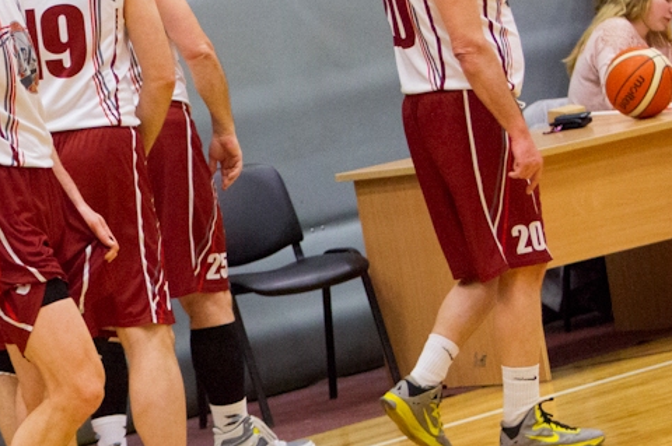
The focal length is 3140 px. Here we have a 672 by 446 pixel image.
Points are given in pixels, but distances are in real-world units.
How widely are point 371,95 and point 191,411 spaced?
1758 mm

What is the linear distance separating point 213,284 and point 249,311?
3508 mm

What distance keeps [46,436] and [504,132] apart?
8.47ft

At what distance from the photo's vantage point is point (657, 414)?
8.87 m

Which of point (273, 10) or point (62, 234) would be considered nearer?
point (62, 234)

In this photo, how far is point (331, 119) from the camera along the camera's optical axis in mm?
13390

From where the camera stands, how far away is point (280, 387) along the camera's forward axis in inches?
502

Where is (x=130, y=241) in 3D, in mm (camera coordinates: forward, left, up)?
(7593, 497, -44)

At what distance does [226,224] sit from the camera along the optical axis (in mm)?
12094

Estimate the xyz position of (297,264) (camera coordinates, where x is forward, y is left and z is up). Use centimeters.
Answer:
(1175, 14, -16)

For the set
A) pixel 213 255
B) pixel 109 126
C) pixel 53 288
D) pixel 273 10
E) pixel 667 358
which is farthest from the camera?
pixel 273 10

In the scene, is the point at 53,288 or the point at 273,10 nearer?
the point at 53,288

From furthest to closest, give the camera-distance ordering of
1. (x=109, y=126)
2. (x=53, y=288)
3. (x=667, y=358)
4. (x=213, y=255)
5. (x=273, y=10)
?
(x=273, y=10) → (x=667, y=358) → (x=213, y=255) → (x=109, y=126) → (x=53, y=288)

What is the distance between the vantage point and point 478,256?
330 inches

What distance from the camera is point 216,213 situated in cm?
942

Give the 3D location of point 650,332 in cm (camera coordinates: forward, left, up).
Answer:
(1265, -126, -44)

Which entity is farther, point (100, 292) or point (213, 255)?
point (213, 255)

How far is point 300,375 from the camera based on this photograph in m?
12.8

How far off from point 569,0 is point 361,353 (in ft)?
7.39

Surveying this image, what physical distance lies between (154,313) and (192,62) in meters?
1.45

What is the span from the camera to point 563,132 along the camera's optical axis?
11905 mm

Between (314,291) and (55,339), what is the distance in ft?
21.5

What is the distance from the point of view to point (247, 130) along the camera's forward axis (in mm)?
13049
